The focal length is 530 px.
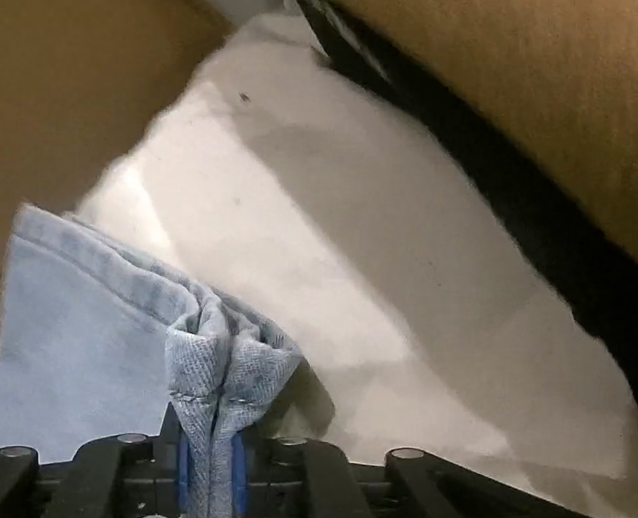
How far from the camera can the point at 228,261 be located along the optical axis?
0.668 feet

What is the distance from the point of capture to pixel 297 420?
16.5 centimetres

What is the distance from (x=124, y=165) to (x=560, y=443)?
0.763ft

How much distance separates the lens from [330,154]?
0.630ft

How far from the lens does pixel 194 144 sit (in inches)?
9.31

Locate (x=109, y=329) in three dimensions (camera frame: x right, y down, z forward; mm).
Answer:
(-80, 27, 198)

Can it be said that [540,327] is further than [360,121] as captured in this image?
No

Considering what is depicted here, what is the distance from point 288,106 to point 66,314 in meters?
0.130

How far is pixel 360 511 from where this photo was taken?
0.075 m

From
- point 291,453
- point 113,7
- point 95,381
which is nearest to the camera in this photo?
point 291,453

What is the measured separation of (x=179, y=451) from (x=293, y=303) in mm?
84

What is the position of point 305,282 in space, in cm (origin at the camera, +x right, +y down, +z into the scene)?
(-0.4, 0.8, 18.1)

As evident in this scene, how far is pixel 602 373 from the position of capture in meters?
0.120

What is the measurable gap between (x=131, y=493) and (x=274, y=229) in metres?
0.122

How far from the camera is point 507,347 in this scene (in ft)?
0.449

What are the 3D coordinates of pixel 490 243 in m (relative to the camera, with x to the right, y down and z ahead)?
(0.049, -0.005, 0.148)

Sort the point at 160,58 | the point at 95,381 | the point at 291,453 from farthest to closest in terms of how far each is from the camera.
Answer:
the point at 160,58 → the point at 95,381 → the point at 291,453

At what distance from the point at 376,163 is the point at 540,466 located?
107 millimetres

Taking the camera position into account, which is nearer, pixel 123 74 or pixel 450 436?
pixel 450 436

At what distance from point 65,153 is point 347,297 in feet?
0.641

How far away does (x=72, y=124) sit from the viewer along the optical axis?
0.265m

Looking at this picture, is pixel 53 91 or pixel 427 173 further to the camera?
pixel 53 91

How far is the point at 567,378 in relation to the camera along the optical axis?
125 mm
